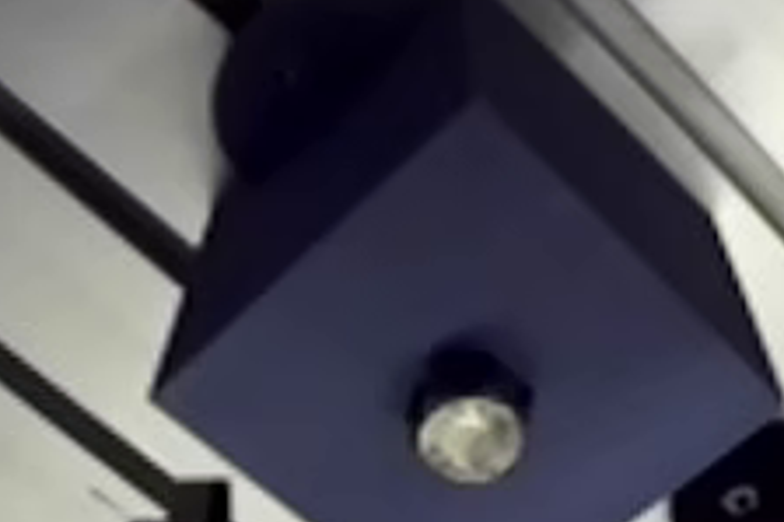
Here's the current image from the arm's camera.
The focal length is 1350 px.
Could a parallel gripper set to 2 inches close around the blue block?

Nope.

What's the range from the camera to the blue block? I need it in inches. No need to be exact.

About 8 inches.

